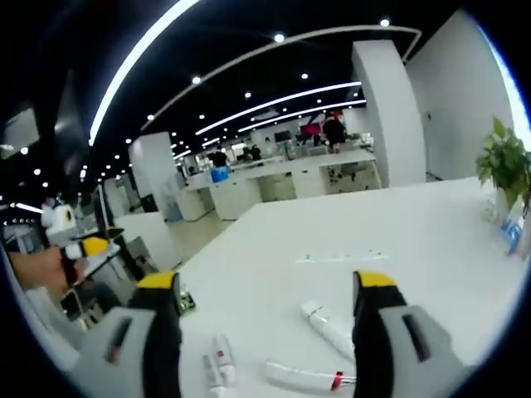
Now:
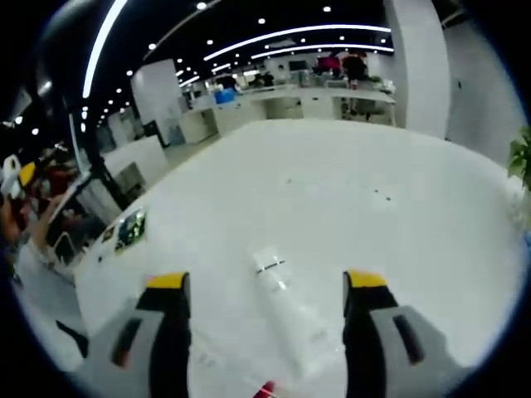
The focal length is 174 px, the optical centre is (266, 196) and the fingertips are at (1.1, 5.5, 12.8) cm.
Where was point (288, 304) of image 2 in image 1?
[333, 331]
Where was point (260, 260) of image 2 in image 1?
[307, 309]
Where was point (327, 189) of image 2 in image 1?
[336, 257]
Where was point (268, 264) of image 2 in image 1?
[312, 311]
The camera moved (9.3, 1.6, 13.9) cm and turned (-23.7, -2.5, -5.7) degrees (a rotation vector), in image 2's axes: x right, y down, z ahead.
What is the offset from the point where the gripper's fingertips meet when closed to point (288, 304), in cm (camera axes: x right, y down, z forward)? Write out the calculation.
Match in image 1: (333, 331)
Lens distortion: too large to triangulate
Depth by eye ~ 18.6 cm
Right of the camera ~ 2.8 cm
Down from the camera ~ 13.6 cm
Offset = (right, down, depth) - fingertips = (2.8, 13.6, 18.6) - (1.1, 5.5, 12.8) = (1.7, 8.1, 5.8) cm
Would the fingertips close on that exact spot? no
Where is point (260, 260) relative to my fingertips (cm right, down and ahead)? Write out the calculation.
Match in image 1: (307, 309)
Lens distortion: too large to triangulate
Depth by eye ~ 24.8 cm
Right of the camera ~ -1.0 cm
Down from the camera ~ 9.6 cm
Offset = (right, down, depth) - fingertips = (-1.0, 9.6, 24.8) - (1.1, 5.5, 12.8) = (-2.1, 4.1, 12.0) cm
Would the fingertips close on that exact spot? no
